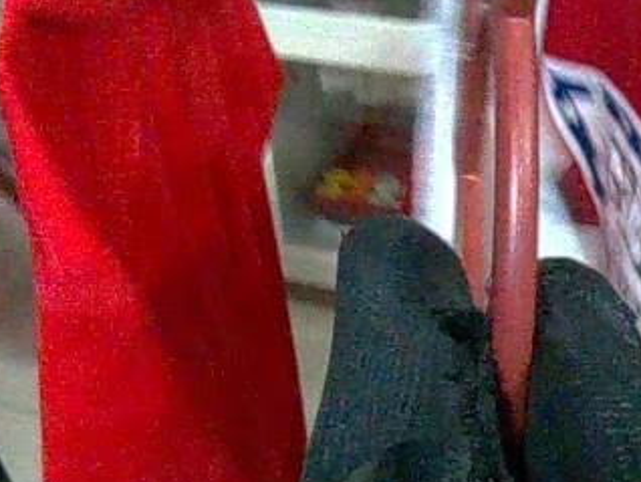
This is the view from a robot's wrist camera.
In the comparison between point (587, 152) and point (603, 305), the closer to the camera is point (603, 305).
Point (587, 117) lies at roughly 33.7 cm from the camera.
Of point (601, 35) and point (563, 317), the more remote from the camera is point (601, 35).
Point (593, 384) has a depth from the camera of 6.7 cm.
The camera is separated from point (565, 464) by 6.2 cm.
The direct distance between point (601, 35) and point (587, 117) works out to 3.5 cm.
